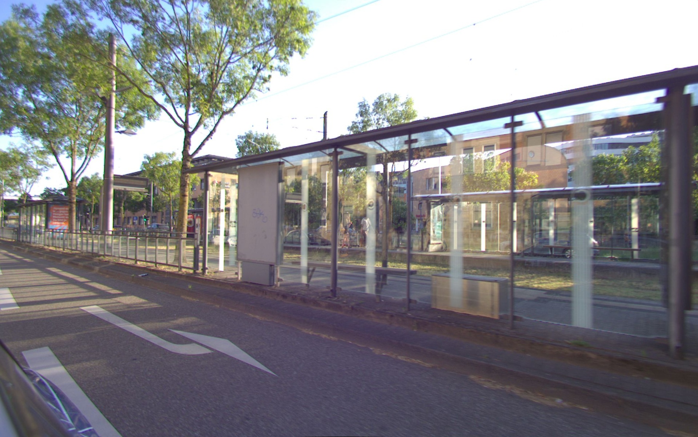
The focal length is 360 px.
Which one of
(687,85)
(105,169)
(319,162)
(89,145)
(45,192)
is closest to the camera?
(687,85)

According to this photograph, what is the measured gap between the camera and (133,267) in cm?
1038

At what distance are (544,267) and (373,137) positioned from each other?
9.60 m

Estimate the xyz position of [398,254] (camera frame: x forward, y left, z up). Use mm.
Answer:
(15724, -2388, -1552)

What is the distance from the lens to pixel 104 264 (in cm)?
1190

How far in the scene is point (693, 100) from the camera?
3.09 metres

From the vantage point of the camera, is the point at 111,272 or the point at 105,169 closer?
the point at 111,272

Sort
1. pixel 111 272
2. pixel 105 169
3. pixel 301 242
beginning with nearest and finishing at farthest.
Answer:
pixel 301 242 → pixel 111 272 → pixel 105 169

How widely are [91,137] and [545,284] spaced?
73.4 ft

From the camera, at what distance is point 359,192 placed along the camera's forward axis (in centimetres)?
3652

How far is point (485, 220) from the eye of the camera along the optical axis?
53.7 ft

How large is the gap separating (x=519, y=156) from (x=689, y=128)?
1348 millimetres

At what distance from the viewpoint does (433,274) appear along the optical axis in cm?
1104

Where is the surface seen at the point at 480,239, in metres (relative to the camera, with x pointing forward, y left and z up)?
(16.45, -6.21, -1.00)

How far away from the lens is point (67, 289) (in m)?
8.33

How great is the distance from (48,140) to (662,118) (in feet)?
68.4

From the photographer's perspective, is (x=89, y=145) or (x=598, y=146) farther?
(x=89, y=145)

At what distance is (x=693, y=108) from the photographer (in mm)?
3048

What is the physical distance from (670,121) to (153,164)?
36929mm

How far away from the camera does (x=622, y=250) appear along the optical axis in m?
12.6

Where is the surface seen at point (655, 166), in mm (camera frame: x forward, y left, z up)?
(20260, -17430, 2755)

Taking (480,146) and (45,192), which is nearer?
(480,146)

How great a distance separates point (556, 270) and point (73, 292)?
43.8 ft
